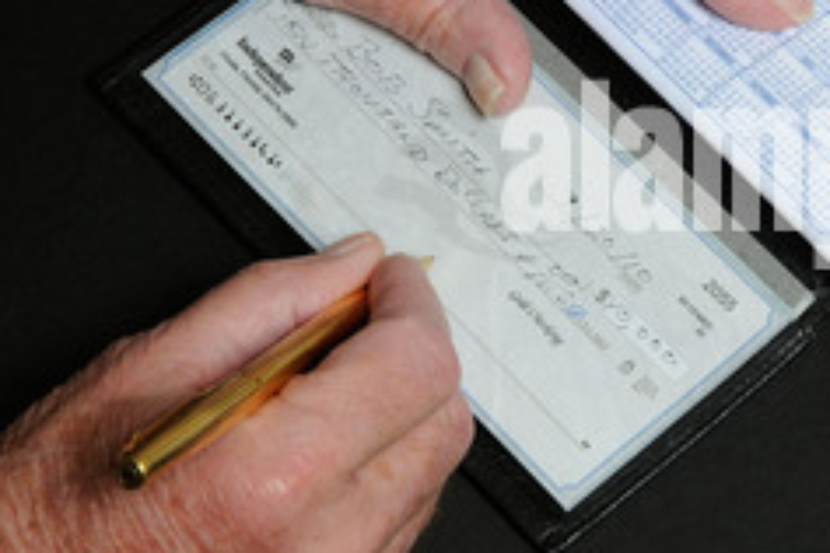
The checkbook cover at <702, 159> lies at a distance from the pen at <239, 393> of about 13.5 cm.
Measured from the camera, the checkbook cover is 69.7 cm away.
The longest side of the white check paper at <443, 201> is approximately 14.9 cm.
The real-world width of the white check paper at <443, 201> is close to 5.6 cm.
